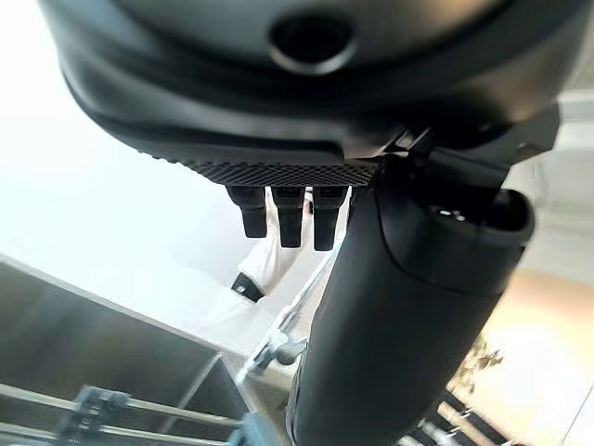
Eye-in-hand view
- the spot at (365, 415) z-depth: 9.2 centimeters.
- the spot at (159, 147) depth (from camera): 6.3 centimeters.
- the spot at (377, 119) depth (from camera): 5.2 centimeters.
